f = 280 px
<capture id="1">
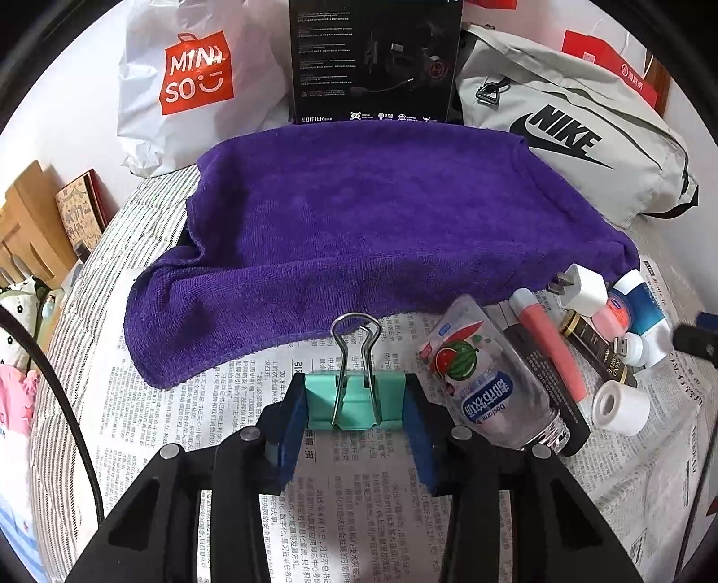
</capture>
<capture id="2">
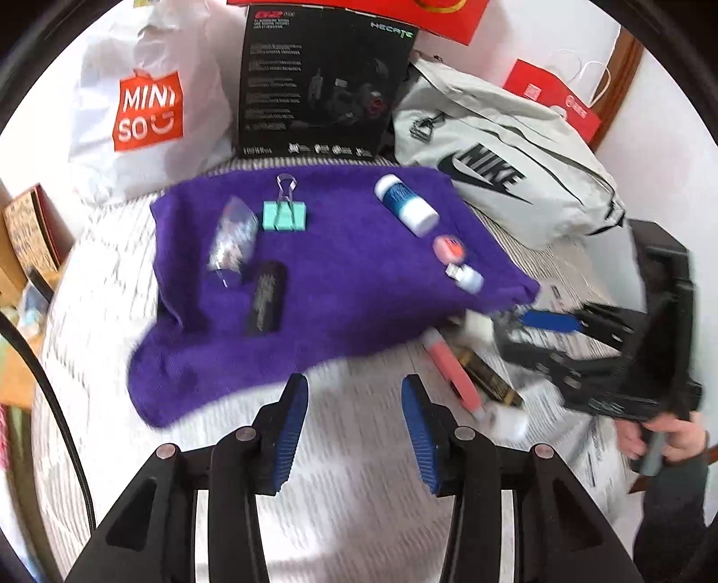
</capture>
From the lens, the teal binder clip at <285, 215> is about 25.4 cm away.
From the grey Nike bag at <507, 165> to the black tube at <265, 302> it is 35.0 cm.
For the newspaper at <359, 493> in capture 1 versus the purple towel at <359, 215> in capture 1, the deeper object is the purple towel.
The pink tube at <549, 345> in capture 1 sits 12.4 cm from the camera.
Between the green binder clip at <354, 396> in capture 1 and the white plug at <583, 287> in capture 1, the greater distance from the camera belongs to the white plug.
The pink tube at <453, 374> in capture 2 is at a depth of 20.8 cm.
